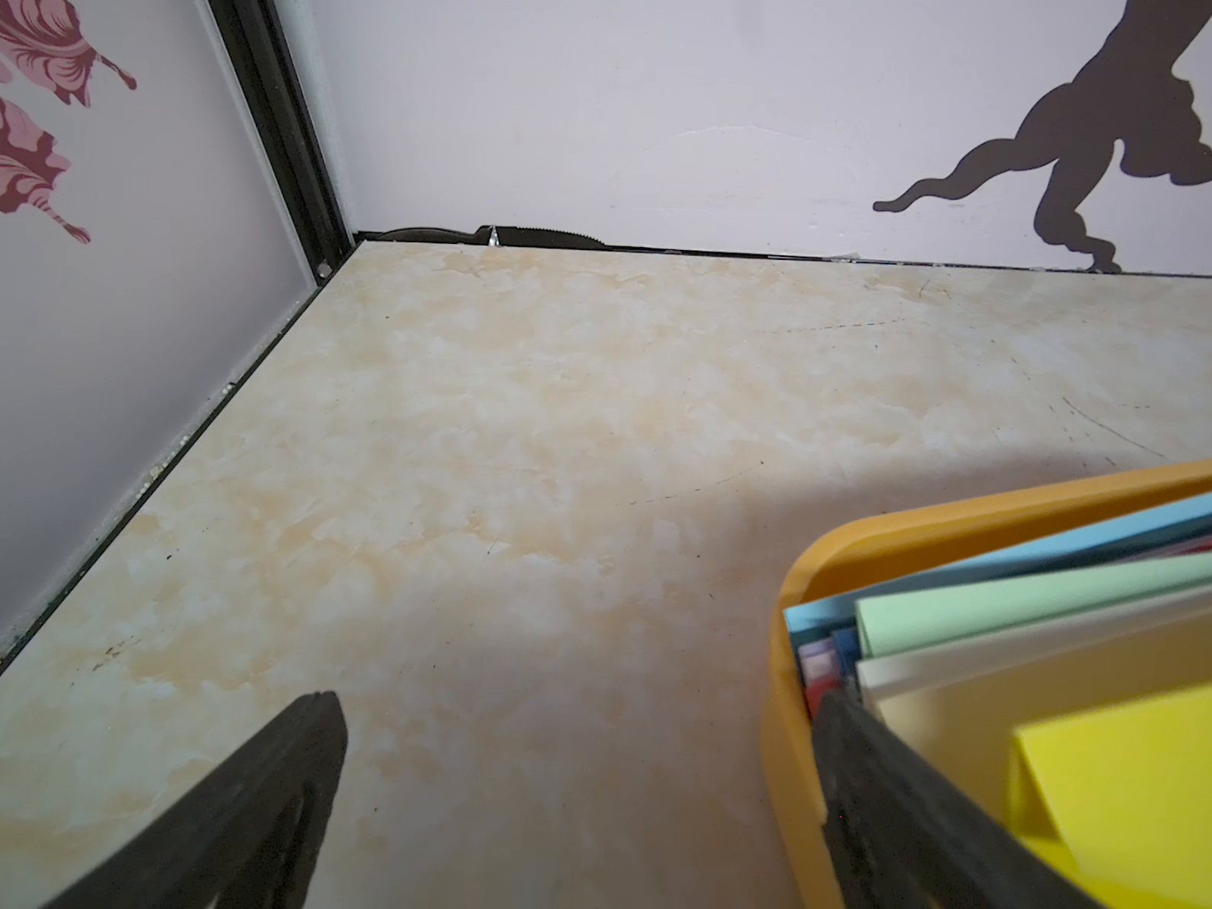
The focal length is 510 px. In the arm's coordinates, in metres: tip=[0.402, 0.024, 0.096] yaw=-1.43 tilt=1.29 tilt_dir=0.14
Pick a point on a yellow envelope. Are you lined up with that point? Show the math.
Yellow envelope: at (1147, 787)
Going straight down, the gripper lands at: (569, 834)
Error right in the image ≈ 0.089 m
Error up in the image ≈ -0.014 m (measured parallel to the ground, though from here the point appears above the landing spot)
Image right, in the arm's axes = (cos(yaw), sin(yaw)) = (cos(-1.43), sin(-1.43)) = (0.140, -0.990)
Image up, in the arm's axes = (-sin(yaw), cos(yaw)) = (0.990, 0.140)
Move = error right · image right + error up · image up = 0.089 · (0.140, -0.990) + (-0.014) · (0.990, 0.140) = (-0.001, -0.090) m
Goal = tip + move = (0.402, 0.024) + (-0.001, -0.090) = (0.401, -0.066) m
Distance to move = √((-0.001)² + (-0.090)²) = 0.090 m
Lined up (within 0.02 m)? 0.090 ≥ 0.02, so no
